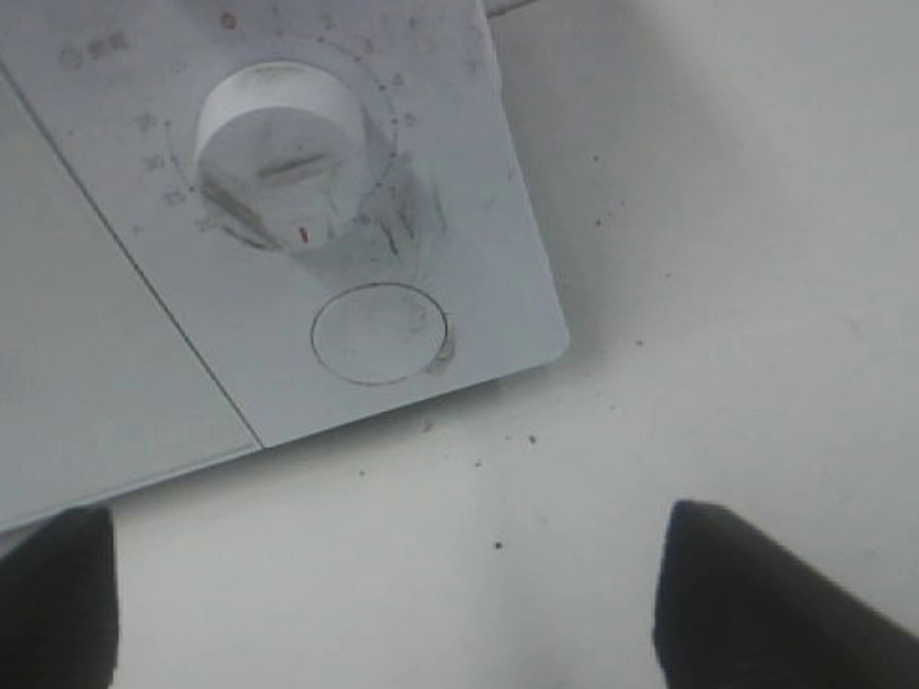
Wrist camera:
Horizontal direction for moving the microwave at [155, 195] to the round button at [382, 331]? (left/right)
Answer: right
Can you tell me whether the gripper should move up or down in the image to get closer to the microwave at [155, 195]?
Answer: up
